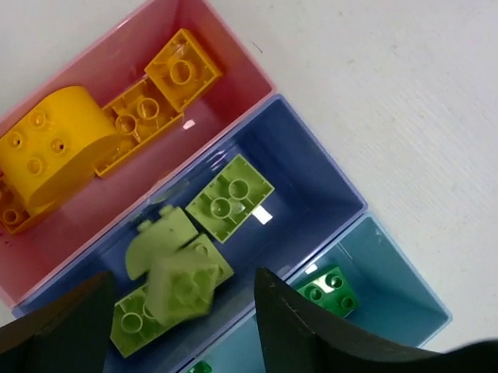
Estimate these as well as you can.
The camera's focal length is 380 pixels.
The sideways direction that takes the gripper toward the lime-green square plastic brick at x=238, y=189 is right.
The light blue plastic bin at x=400, y=309, when compared with the lime-green square plastic brick at x=238, y=189 in the photo, sits on the right.
